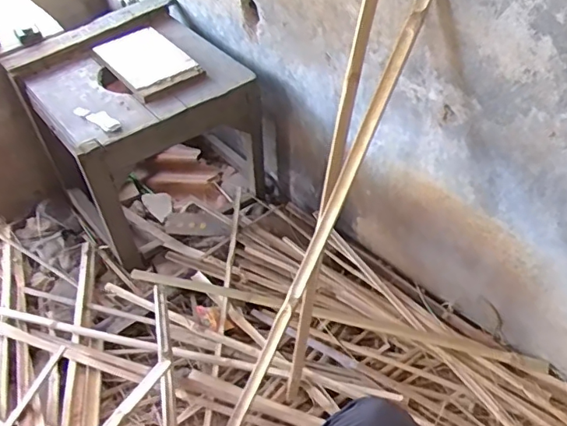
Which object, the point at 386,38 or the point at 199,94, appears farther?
the point at 199,94

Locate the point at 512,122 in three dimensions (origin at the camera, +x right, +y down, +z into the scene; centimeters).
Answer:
(33.5, -13.2, 75.9)

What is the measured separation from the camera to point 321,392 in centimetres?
101.6

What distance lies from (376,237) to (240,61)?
0.51 meters

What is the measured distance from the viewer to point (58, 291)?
120.8 centimetres

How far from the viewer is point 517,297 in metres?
0.95

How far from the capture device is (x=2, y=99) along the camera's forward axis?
1.13 metres

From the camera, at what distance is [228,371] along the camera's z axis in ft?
3.45

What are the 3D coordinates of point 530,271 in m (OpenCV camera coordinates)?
(0.425, 0.100, 0.891)

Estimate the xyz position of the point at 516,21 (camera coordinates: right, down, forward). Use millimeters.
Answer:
(302, -248, 673)

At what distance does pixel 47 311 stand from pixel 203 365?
394mm

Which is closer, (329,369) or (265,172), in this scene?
(329,369)

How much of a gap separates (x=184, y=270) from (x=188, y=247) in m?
0.06

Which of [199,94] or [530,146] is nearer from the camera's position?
[530,146]

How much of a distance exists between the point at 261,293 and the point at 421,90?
0.53 metres

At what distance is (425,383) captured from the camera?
1022 mm

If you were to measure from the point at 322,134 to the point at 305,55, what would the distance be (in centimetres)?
18.6

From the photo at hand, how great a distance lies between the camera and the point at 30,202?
1.31m

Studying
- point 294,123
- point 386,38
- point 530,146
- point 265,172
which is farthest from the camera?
point 265,172

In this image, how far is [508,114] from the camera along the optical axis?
757 mm

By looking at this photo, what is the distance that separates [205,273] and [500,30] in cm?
78.2

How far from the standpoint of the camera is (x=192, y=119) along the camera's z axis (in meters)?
1.06

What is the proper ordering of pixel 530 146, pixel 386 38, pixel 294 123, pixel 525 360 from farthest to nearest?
1. pixel 294 123
2. pixel 525 360
3. pixel 386 38
4. pixel 530 146
